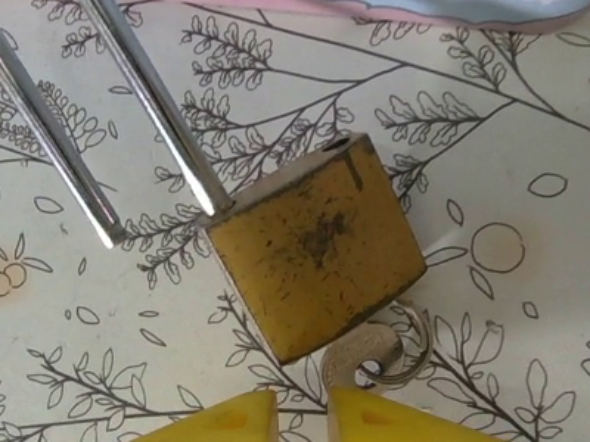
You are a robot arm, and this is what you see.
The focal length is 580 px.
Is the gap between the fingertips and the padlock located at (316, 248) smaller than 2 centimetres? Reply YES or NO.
NO
